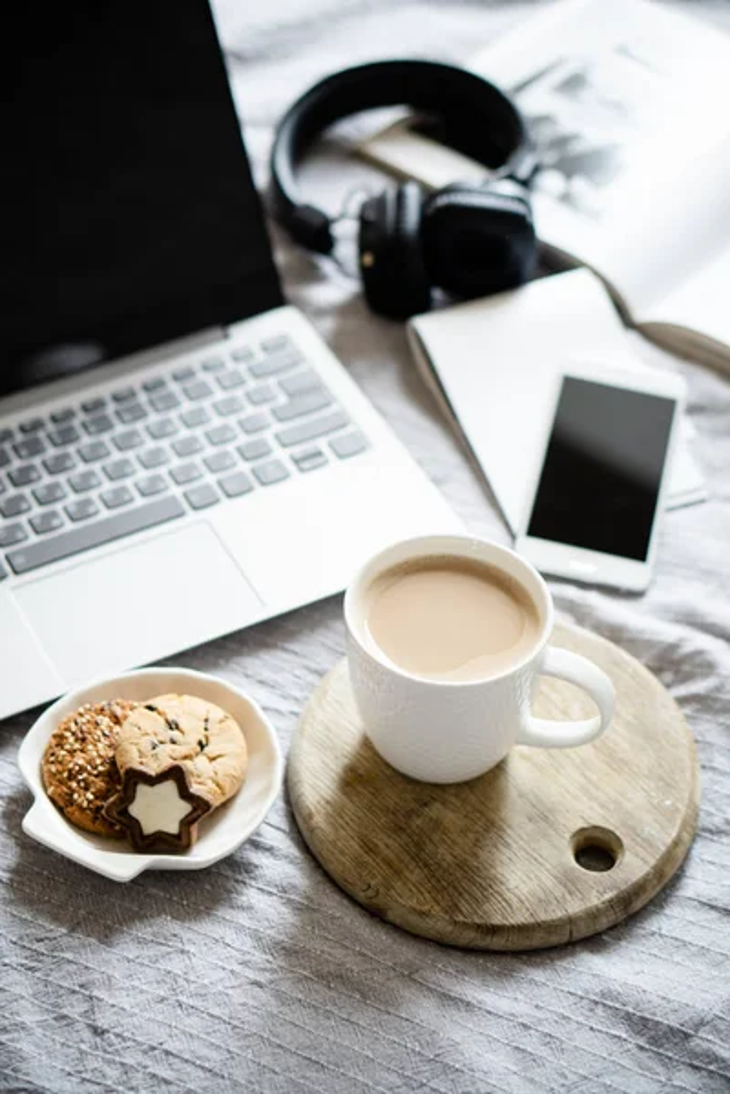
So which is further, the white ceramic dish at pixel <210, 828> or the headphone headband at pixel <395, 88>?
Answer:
the headphone headband
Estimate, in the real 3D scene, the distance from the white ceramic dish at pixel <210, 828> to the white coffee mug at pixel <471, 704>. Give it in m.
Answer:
around 0.139 metres
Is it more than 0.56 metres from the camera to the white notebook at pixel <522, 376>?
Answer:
yes
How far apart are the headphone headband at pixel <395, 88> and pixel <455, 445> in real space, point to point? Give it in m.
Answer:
around 0.293 metres
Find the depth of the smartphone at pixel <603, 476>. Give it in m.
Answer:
around 0.999 metres
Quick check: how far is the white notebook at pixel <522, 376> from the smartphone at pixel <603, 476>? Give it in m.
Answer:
around 0.097 metres
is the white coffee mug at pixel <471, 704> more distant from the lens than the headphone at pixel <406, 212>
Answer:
no
